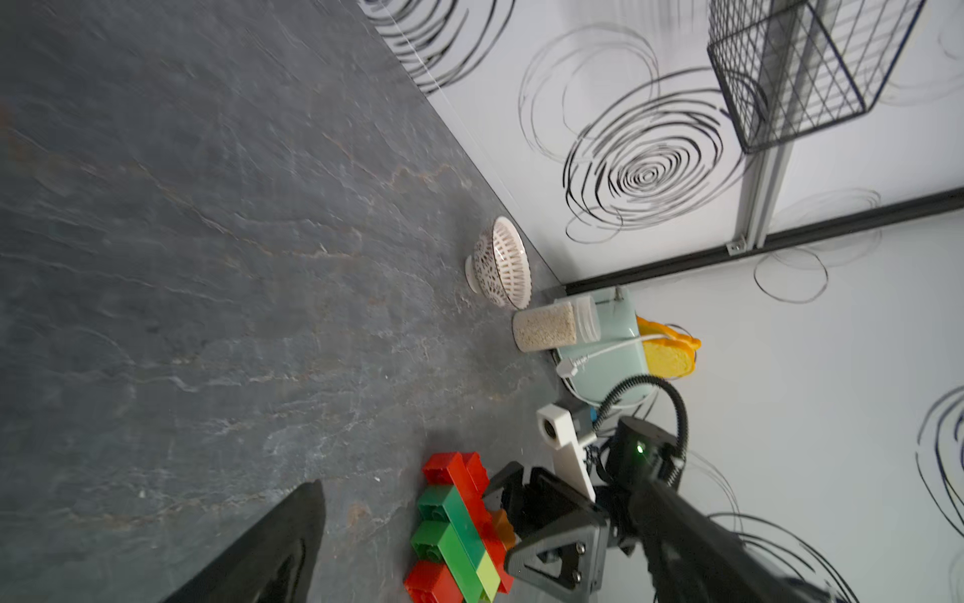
Query: Relative to my gripper, is the heart at pixel column 459, row 527 on the left or the right?
[A] right
[B] left
Result: [B]
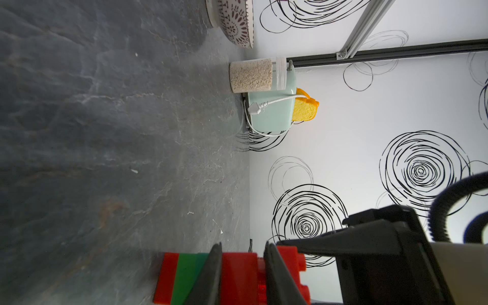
Query: Relative to my gripper, is the green brick at pixel column 189, row 274 on the left or the right?
[A] left
[B] right
Result: [A]
